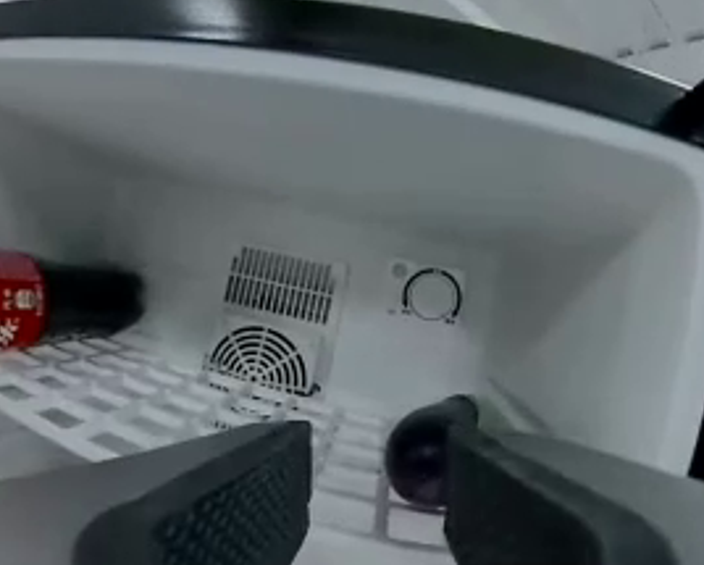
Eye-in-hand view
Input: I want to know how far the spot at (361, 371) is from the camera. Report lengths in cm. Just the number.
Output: 31.2
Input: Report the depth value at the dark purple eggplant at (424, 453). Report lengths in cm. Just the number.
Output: 16.1
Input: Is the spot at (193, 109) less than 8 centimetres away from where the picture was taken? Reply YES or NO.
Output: NO
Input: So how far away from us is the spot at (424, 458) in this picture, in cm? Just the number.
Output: 16.1
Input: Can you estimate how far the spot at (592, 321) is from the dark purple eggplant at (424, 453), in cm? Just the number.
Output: 8.9
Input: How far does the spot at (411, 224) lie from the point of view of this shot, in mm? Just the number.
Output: 293
